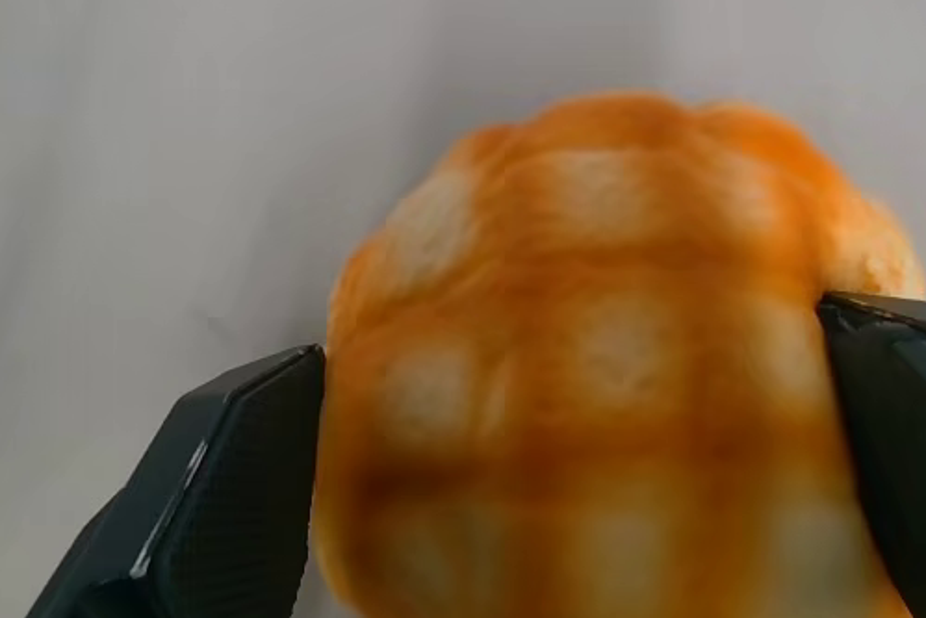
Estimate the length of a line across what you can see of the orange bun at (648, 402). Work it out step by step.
Real span ≈ 6.2 cm
Opposite edges: (324, 411), (834, 398)
Span in the image = √((834 − 324)² + (411 − 398)²) = 510 px
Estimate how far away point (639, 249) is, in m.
0.084
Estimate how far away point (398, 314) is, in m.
0.092
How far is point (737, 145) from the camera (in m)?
0.096
